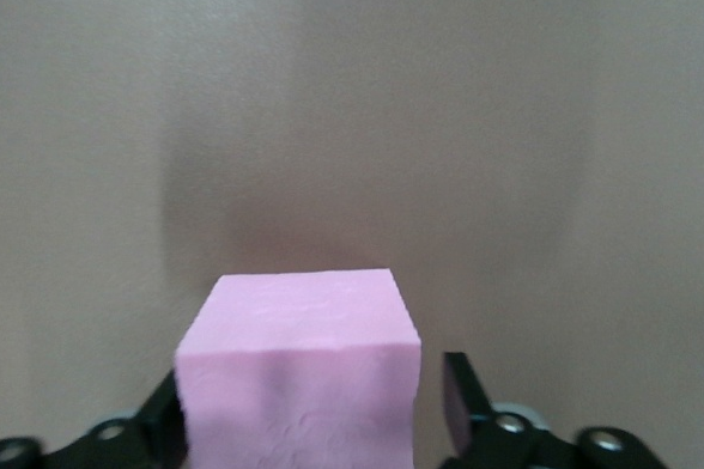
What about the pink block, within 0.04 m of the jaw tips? no
